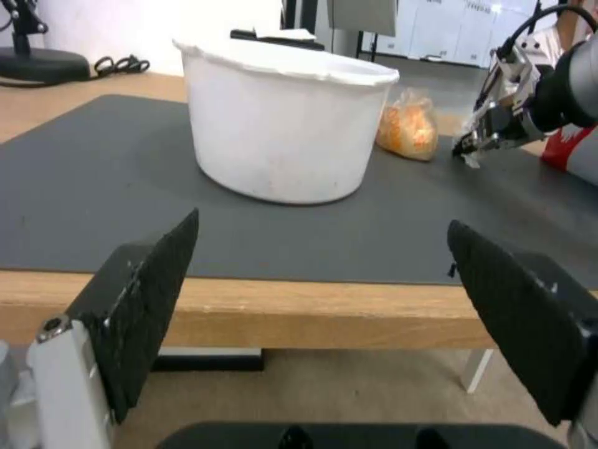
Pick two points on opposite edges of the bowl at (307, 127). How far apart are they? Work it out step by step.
Physical span ≈ 18.3 cm
Edges: (188, 110), (374, 137)
Span in the image = √((374 − 188)² + (137 − 110)²) = 188 px
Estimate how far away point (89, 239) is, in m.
0.215
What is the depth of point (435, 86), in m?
2.997
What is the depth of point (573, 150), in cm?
48.2
